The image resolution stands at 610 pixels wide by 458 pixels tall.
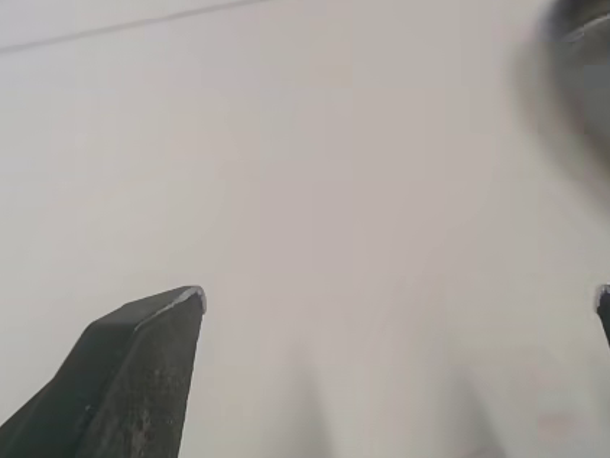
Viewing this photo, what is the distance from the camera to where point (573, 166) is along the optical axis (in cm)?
20.0

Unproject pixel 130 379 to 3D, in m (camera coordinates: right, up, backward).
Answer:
(-0.021, -0.018, -0.071)

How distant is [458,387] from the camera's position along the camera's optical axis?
14.8cm

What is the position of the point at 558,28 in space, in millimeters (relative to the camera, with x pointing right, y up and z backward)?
(108, 86, -235)

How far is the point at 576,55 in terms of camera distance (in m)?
0.235

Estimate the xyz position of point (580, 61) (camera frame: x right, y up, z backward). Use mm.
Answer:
(117, 71, -233)

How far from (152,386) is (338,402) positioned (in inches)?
3.33

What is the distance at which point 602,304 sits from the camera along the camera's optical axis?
97mm

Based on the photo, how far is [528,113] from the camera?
226 millimetres

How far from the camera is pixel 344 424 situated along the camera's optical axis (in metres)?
0.148

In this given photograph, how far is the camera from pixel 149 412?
7.6cm

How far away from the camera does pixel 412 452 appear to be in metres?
0.139

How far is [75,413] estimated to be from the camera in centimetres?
6.2
